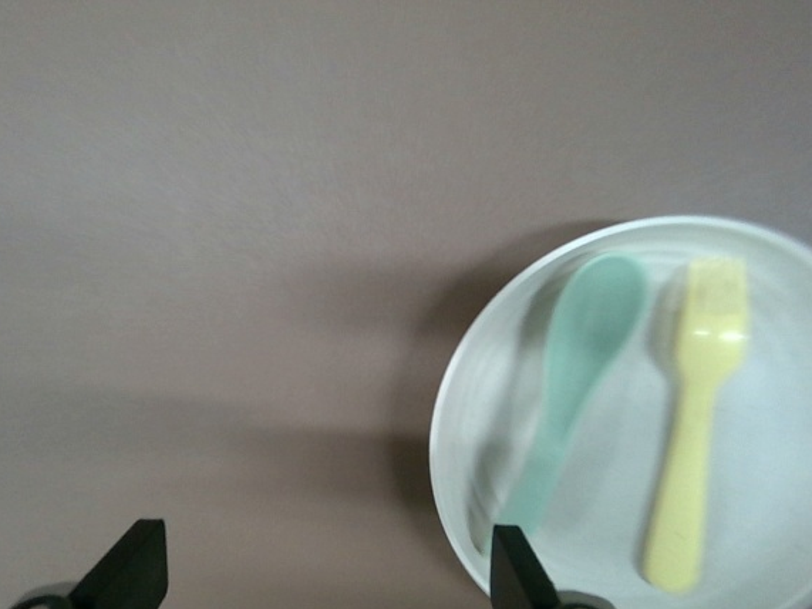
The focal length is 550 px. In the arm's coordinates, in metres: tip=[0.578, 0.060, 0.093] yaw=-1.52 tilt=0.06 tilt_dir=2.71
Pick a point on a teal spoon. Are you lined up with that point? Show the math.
Teal spoon: at (597, 309)
Spot straight below the gripper: (348, 447)
Offset right in the image ~ 0.111 m
Offset up in the image ~ 0.065 m
Image right, in the arm's axes = (cos(yaw), sin(yaw)) = (cos(-1.52), sin(-1.52)) = (0.051, -0.999)
Image up, in the arm's axes = (-sin(yaw), cos(yaw)) = (0.999, 0.051)
Move = offset right * image right + offset up * image up = 0.111 * (0.051, -0.999) + 0.065 * (0.999, 0.051) = (0.071, -0.108) m
Target = tip + move = (0.578, 0.060) + (0.071, -0.108) = (0.649, -0.048) m
Length of the move = sqrt(0.071**2 + (-0.108)**2) = 0.129 m
Lined up (within 0.02 m)? 0.129 >= 0.02, so no
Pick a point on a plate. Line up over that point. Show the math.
Plate: at (755, 584)
Spot straight below the gripper: (348, 447)
Offset right in the image ~ 0.197 m
Offset up in the image ~ -0.069 m
Image right, in the arm's axes = (cos(yaw), sin(yaw)) = (cos(-1.52), sin(-1.52)) = (0.051, -0.999)
Image up, in the arm's axes = (-sin(yaw), cos(yaw)) = (0.999, 0.051)
Move = offset right * image right + offset up * image up = 0.197 * (0.051, -0.999) + (-0.069) * (0.999, 0.051) = (-0.059, -0.200) m
Target = tip + move = (0.578, 0.060) + (-0.059, -0.200) = (0.519, -0.140) m
Length of the move = sqrt((-0.059)**2 + (-0.200)**2) = 0.209 m
Already lined up (within 0.02 m)? 0.209 >= 0.02, so no
